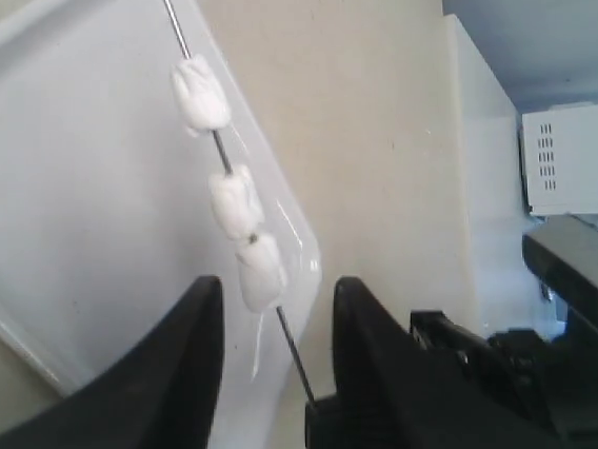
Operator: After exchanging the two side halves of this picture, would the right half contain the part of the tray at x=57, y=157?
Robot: Yes.
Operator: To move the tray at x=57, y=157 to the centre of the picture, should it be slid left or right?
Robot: Right.
